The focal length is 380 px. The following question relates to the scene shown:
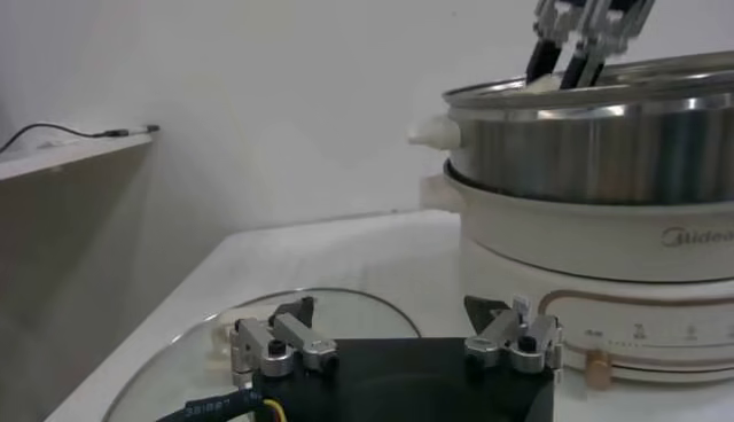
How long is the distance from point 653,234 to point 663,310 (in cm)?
5.7

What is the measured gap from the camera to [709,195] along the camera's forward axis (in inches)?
8.56

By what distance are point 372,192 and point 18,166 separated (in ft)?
1.627

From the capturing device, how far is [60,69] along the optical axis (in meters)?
0.653

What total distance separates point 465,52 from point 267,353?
1.953 ft

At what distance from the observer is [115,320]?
2.675 ft

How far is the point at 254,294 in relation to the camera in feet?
1.633

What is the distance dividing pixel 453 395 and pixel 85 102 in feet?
2.651

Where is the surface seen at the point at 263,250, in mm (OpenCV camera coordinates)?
(-180, 60, 630)

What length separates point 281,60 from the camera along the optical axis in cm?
63.2

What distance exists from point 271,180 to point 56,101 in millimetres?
406

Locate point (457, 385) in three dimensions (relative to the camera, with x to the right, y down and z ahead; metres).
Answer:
(0.031, 0.062, 0.135)

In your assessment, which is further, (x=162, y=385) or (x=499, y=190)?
(x=162, y=385)

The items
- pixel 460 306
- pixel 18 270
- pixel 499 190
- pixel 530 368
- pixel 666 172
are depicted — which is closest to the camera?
pixel 530 368

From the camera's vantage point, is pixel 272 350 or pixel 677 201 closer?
pixel 272 350

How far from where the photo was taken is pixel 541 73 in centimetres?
34.0

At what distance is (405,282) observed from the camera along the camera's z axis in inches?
18.70

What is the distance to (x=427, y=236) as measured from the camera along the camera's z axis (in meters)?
0.595

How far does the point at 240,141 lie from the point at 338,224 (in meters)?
0.233

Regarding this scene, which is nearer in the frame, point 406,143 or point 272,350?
point 272,350

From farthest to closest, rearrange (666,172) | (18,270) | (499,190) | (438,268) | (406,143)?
(18,270) > (406,143) > (438,268) > (499,190) > (666,172)

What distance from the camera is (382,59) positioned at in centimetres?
62.5

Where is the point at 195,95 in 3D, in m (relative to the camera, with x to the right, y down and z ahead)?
(-0.308, -0.209, 0.658)
